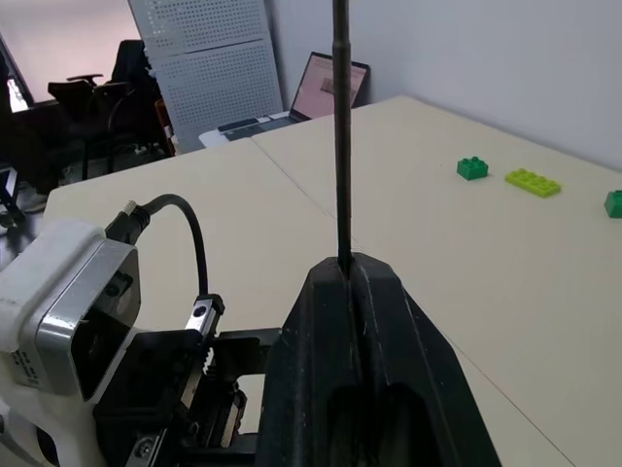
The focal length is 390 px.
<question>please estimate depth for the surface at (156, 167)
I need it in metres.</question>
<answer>0.756</answer>
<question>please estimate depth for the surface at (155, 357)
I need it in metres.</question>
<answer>0.152</answer>
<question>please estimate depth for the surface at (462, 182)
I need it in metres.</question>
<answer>0.555</answer>
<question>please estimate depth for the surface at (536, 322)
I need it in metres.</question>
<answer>0.343</answer>
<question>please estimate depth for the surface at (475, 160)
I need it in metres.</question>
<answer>0.564</answer>
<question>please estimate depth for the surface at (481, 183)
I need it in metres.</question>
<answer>0.549</answer>
